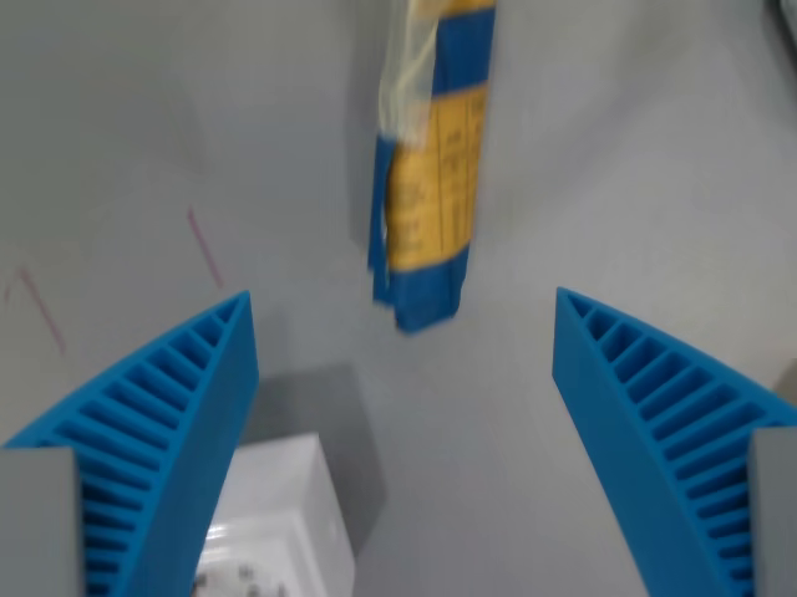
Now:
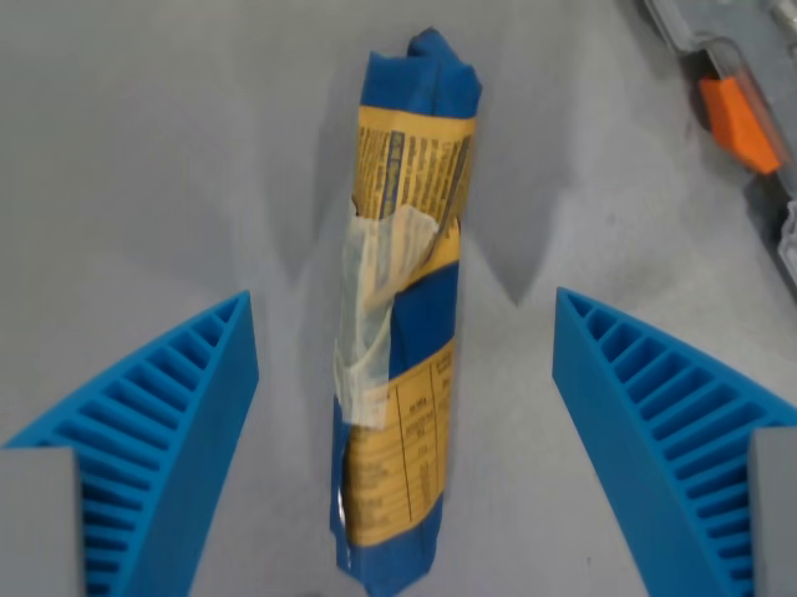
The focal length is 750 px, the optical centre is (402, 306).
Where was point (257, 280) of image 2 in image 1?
[306, 32]
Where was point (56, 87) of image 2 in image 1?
out of view
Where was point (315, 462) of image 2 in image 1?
[351, 224]
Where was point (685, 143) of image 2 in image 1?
out of view
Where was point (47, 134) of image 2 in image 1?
out of view
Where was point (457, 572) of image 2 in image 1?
[476, 343]
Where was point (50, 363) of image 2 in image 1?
[112, 111]
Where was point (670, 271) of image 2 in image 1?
[686, 37]
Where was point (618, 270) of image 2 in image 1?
[639, 34]
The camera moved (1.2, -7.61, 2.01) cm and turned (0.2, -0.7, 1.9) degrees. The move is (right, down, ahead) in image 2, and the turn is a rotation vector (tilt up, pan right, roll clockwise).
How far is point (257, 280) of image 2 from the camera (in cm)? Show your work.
In image 1: (306, 32)
Lens distortion: small
With the camera's turn undone = (306, 32) rotated by (-0.2, 0.7, -1.9) degrees = (306, 39)
Parallax in y = 39 - 280 = -241 px
Pixels from centre = 39 - 306 = -267 px
Depth = (focal length × move down - pixels from centre × move ahead) / parallax = (750 × (-7.61) - (-267) × 2.01) / (-241) = (-5707.5 - (-536.67)) / (-241) = -5170.83 / (-241) = 21.5 cm
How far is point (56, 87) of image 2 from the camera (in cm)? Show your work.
In image 1: out of view, so can't triangulate
Estimated depth ≈ 19.7 cm
